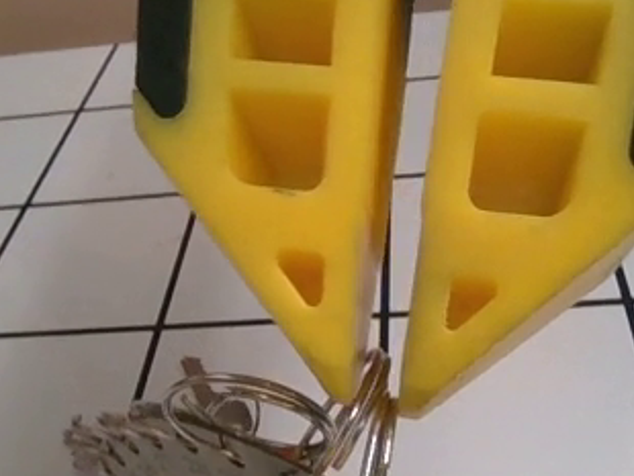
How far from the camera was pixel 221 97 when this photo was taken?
8.7 centimetres

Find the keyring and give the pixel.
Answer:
(373, 462)

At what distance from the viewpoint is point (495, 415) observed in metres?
0.29

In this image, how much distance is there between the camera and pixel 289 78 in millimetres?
86

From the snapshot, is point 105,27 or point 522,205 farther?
point 105,27

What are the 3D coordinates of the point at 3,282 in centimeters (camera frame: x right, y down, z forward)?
(-15.4, 2.2, 40.1)

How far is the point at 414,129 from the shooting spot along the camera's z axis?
0.45m

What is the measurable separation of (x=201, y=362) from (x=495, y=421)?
12.4 cm

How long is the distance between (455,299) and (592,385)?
234 millimetres

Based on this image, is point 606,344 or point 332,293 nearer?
point 332,293

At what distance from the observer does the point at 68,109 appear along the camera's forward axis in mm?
533

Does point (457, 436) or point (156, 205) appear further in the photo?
point (156, 205)

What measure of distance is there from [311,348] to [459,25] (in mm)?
37

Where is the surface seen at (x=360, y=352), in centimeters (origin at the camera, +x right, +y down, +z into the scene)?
(0.5, 1.3, 9.0)

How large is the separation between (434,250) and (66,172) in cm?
42.1

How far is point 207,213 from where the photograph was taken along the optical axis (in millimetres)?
88

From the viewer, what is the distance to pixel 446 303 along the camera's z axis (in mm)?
85

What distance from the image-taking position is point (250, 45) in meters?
0.09
